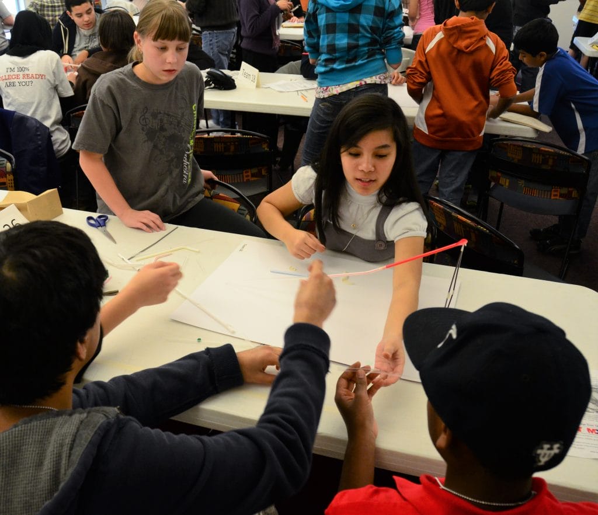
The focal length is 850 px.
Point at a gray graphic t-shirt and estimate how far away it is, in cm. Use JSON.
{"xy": [147, 138], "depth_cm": 245.9}
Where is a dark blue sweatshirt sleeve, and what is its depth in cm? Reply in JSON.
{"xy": [165, 386], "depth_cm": 165.4}
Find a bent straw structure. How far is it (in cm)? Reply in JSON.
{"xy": [385, 267], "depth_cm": 201.2}
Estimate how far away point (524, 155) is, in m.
3.16
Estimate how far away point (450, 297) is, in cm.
200.2
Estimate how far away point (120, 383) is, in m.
1.64
